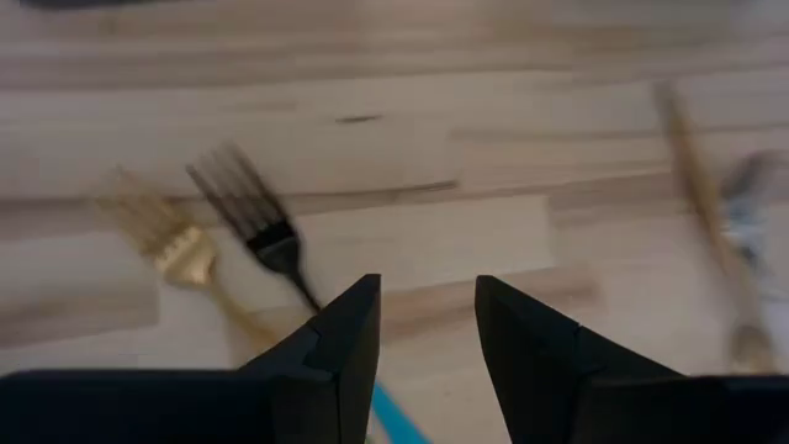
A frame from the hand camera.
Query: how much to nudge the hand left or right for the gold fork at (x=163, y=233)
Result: left: 121 millimeters
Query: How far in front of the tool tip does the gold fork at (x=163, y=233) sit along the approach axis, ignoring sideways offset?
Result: approximately 79 millimeters
